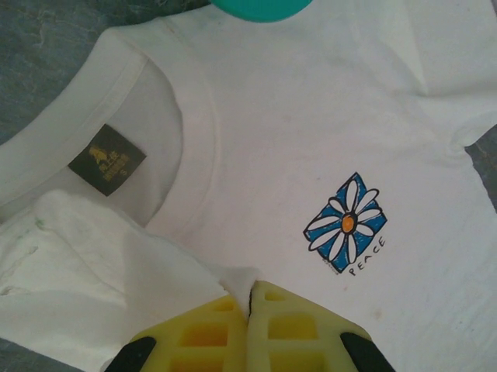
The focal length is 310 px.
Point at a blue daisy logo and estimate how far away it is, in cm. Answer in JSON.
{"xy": [344, 229], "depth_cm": 29.0}
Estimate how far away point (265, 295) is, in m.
0.084
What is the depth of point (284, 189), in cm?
26.0
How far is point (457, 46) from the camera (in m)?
0.288
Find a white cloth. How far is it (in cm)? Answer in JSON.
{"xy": [88, 280], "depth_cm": 19.3}
